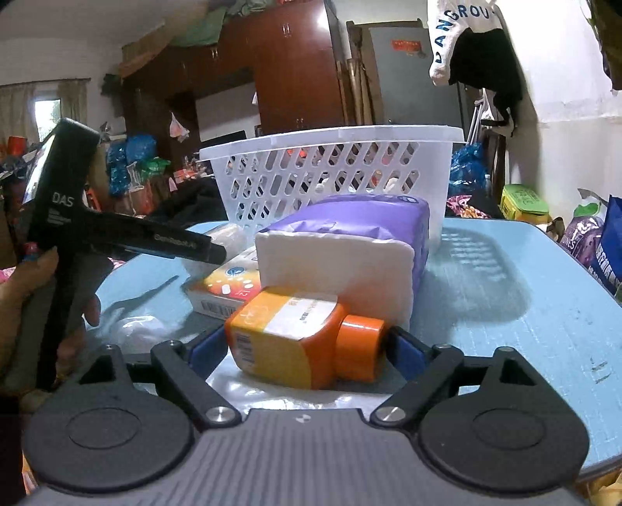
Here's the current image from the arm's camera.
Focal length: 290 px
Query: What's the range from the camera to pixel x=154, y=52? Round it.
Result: Somewhere near 2.3 metres.
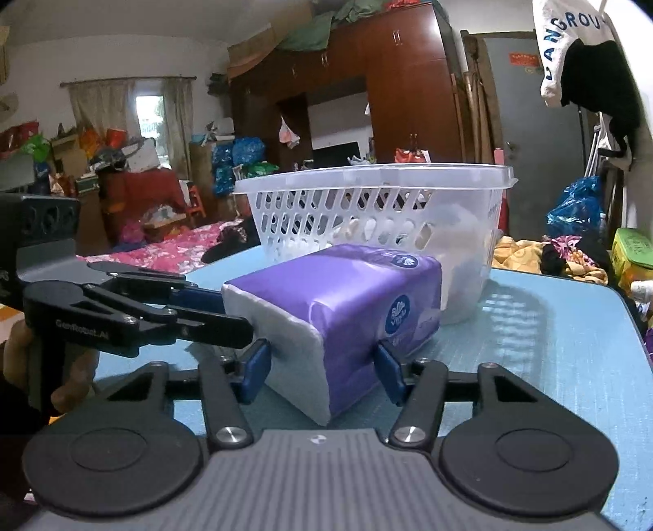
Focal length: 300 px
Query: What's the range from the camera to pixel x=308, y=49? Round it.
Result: Somewhere near 2.4 metres.
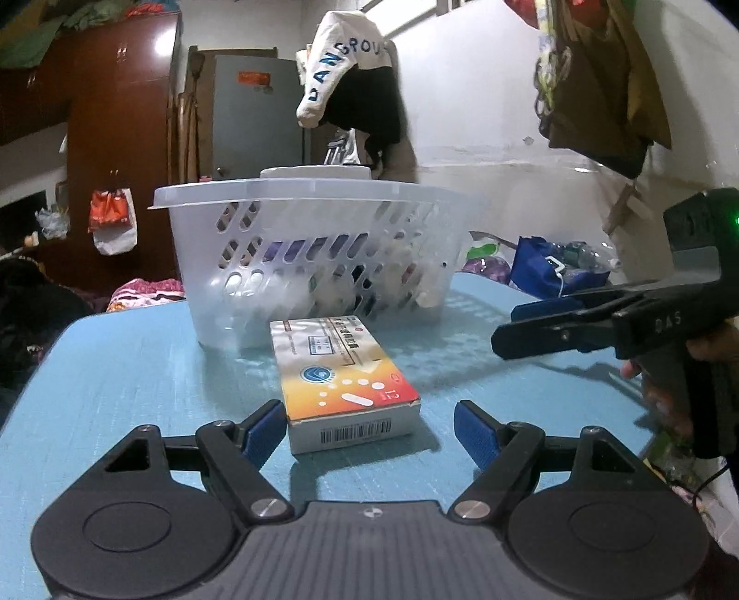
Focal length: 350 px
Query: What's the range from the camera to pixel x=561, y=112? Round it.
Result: Somewhere near 0.5 metres.
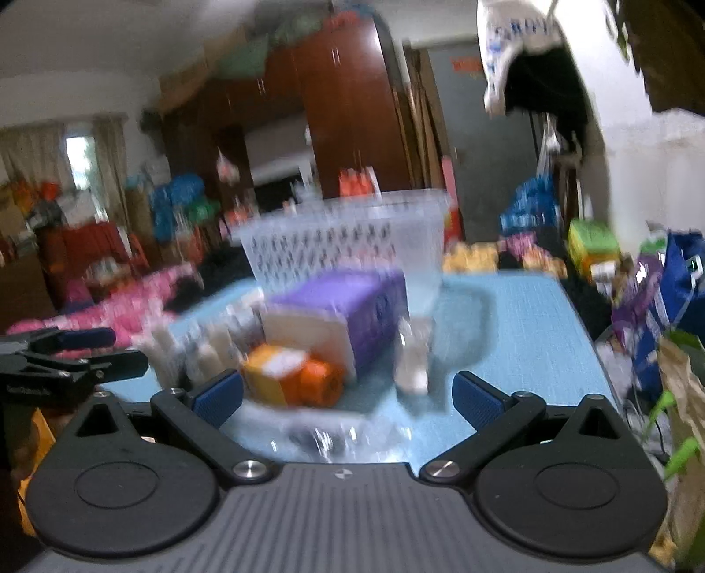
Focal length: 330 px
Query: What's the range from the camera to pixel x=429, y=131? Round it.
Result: Somewhere near 2.5 metres.
